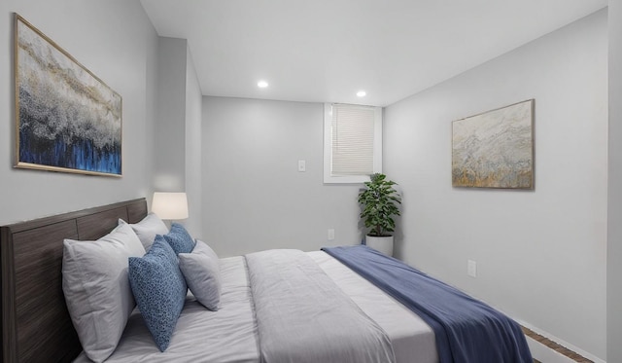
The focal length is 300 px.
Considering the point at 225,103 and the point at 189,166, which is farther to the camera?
the point at 225,103

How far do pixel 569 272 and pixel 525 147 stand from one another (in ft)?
3.37

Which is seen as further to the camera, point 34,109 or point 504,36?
point 504,36

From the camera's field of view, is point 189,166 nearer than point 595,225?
No

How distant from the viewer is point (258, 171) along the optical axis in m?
4.25

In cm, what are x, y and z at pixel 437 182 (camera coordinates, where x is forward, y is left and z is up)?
(362, -155, -1)

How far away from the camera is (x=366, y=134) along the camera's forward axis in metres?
4.71

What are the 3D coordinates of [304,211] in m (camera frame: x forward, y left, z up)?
(4.41, 0.09, -0.45)

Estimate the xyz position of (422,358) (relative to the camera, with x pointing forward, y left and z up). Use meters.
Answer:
(1.32, -0.50, -0.79)

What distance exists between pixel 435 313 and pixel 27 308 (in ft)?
5.23

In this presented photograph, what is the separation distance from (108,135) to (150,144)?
740 millimetres

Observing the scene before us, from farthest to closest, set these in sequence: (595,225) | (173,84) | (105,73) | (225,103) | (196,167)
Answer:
(225,103) > (196,167) > (173,84) > (595,225) > (105,73)

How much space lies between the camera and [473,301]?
1.62m

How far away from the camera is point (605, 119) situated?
6.58 feet

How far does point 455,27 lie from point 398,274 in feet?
6.22

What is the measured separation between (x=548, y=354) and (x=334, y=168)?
3108mm

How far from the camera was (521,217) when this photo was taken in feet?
8.50

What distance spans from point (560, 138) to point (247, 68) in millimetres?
2857

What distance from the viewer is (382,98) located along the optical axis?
4.29 m

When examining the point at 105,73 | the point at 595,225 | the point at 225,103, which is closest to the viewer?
the point at 105,73

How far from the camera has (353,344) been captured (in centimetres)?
124

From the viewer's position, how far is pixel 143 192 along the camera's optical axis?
2.17 metres

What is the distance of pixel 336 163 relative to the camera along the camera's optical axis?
4.55m
